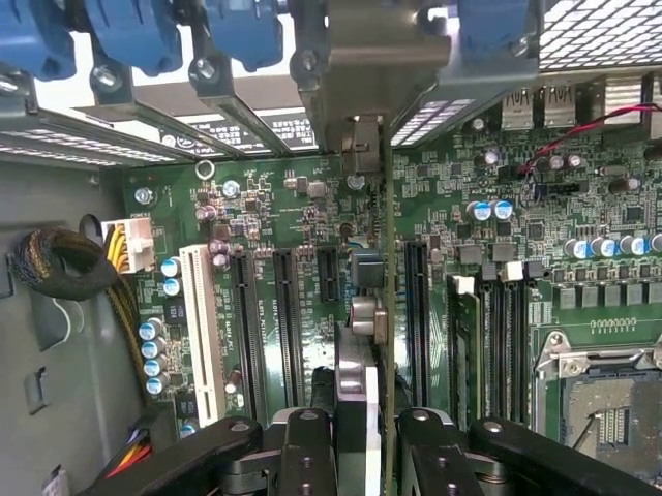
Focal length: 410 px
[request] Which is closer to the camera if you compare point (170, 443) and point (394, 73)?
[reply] point (394, 73)
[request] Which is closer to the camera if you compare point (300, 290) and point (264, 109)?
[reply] point (264, 109)
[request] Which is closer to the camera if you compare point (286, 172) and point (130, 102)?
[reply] point (130, 102)
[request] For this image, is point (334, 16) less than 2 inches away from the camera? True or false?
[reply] false
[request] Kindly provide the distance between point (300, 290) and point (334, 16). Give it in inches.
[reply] 5.4 inches
